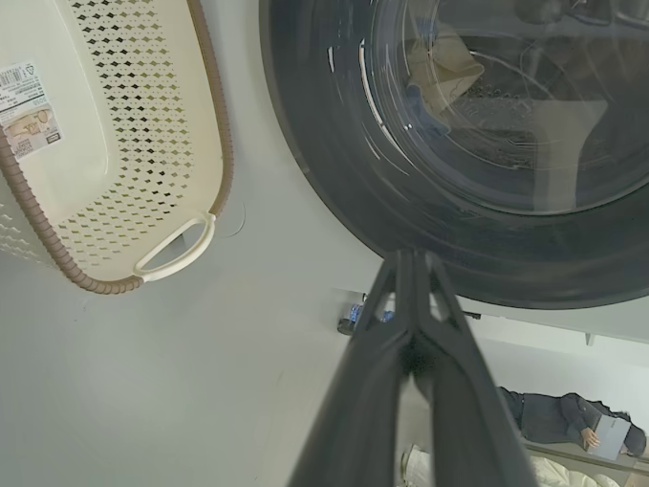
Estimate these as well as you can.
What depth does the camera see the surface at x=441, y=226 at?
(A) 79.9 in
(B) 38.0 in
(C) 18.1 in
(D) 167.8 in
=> (C) 18.1 in
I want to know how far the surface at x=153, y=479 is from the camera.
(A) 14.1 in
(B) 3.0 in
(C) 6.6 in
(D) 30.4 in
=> (D) 30.4 in
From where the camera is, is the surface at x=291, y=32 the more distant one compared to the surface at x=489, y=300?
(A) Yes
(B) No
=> (B) No
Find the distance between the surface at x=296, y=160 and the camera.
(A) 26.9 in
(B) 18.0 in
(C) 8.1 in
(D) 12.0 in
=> (B) 18.0 in
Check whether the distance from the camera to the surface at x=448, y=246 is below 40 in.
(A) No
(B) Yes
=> (B) Yes
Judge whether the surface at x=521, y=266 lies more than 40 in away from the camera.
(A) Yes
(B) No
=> (B) No
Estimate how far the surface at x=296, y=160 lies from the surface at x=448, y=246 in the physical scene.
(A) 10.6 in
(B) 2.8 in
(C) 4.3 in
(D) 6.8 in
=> (D) 6.8 in
